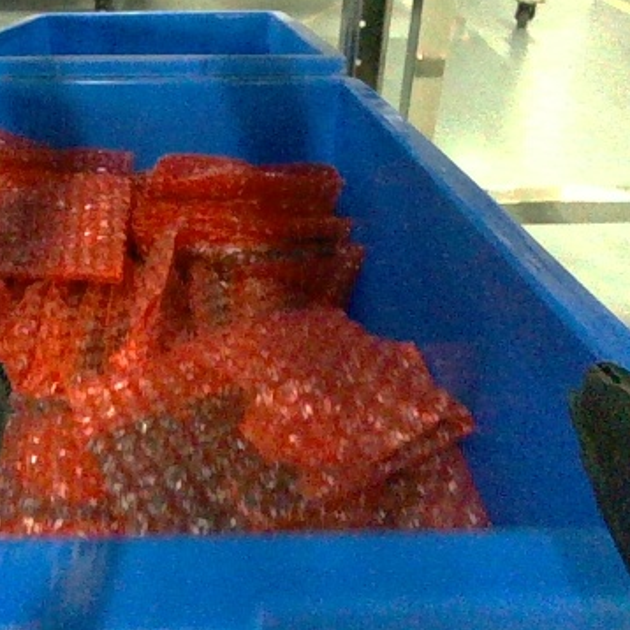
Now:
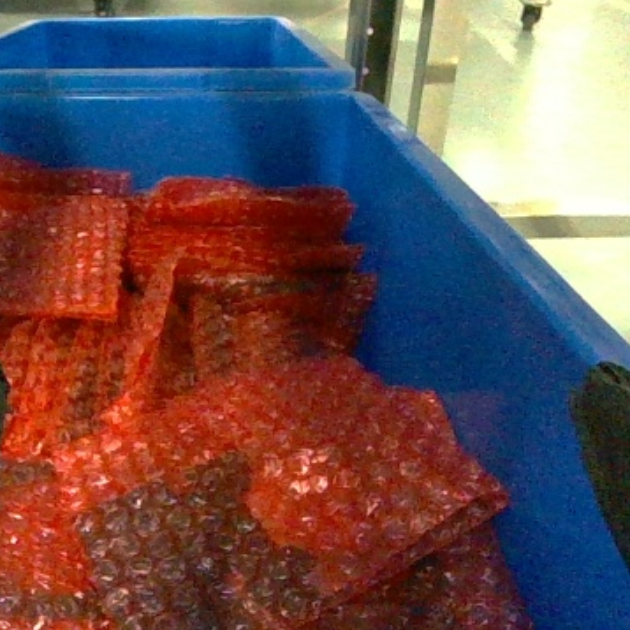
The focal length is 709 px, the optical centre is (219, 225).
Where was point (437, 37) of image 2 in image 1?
[425, 31]
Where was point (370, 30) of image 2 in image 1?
[362, 23]
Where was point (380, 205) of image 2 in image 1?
[367, 178]
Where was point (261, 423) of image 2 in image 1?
[254, 361]
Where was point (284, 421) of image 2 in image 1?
[274, 359]
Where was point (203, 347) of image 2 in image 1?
[202, 307]
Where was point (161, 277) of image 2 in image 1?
[162, 243]
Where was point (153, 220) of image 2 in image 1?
[155, 195]
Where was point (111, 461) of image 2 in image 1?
[119, 396]
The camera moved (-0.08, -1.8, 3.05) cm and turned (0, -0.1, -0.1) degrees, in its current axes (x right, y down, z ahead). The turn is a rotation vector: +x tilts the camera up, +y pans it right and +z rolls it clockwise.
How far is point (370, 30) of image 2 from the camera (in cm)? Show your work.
Match in image 1: (362, 23)
Lens distortion: small
Without the rotation = (362, 23) rotated by (0, 0.1, 0.1) degrees = (364, 23)
Disparity in y = 23 - 30 = -7 px, too small to triangulate
Depth by eye: about 78.2 cm
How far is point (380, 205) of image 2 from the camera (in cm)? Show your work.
Match in image 1: (367, 178)
Lens distortion: small
Without the rotation = (367, 178) rotated by (0, 0.1, 0.1) degrees = (368, 178)
Disparity in y = 178 - 205 = -27 px
Pixels from centre = 178 - 225 = -47 px
Depth = (focal length * move down - pixels from centre * move ahead) / disparity = (709 * (-1.8) - (-47) * 3.05) / (-27) = (-1276.2 - (-143.35)) / (-27) = -1132.85 / (-27) = 42.0 cm
